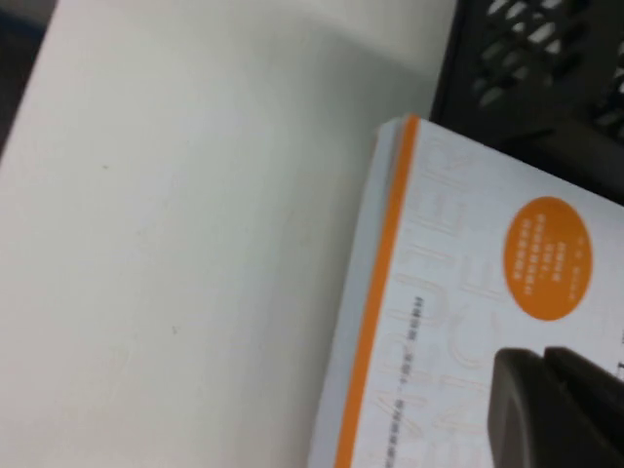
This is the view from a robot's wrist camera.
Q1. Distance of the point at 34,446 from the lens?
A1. 228 millimeters

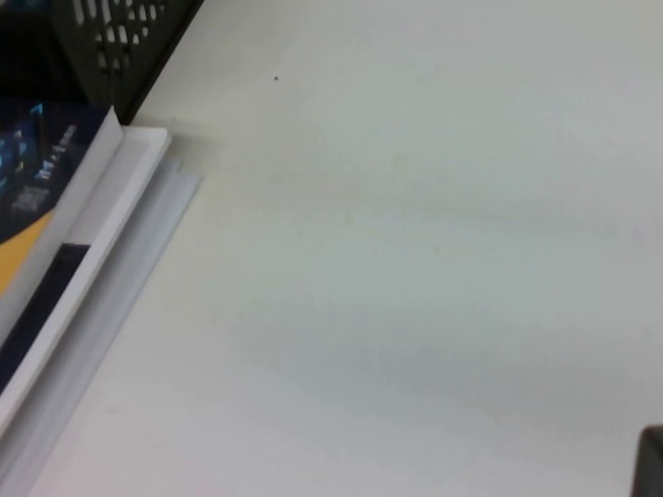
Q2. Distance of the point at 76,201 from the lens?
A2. 412 millimeters

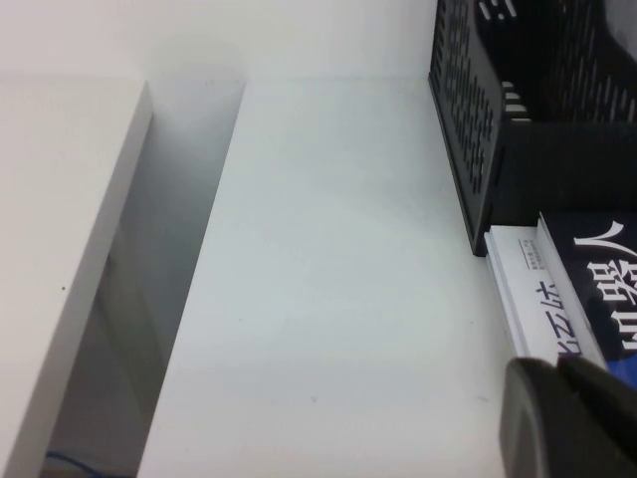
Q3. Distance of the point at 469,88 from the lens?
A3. 422 millimeters

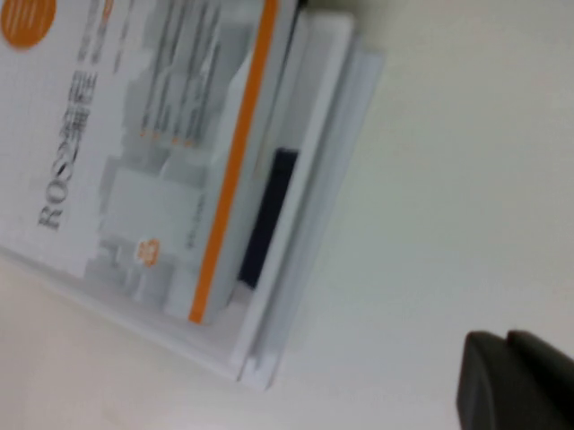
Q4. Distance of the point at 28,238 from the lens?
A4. 366 millimeters

